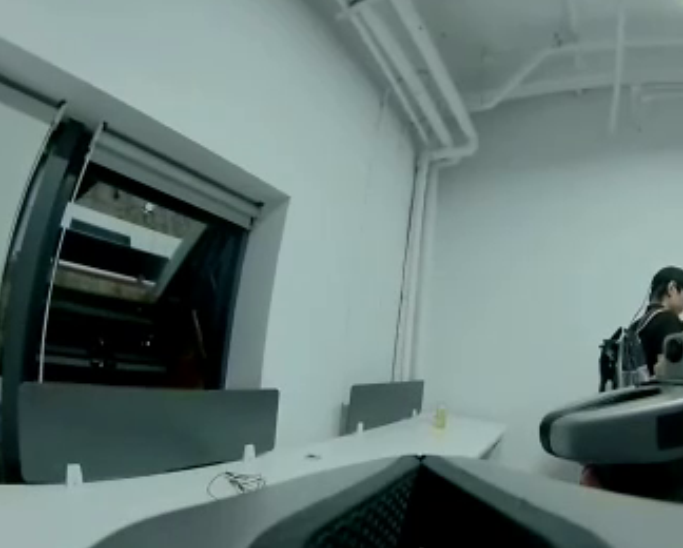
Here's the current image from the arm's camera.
extra depth of the surface at <344, 159> over the surface at <144, 205>:
0.50 m
the surface at <593, 190> depth (from camera):
1.77 m
line length the surface at <338, 201> to the surface at <344, 159>:
0.25 m
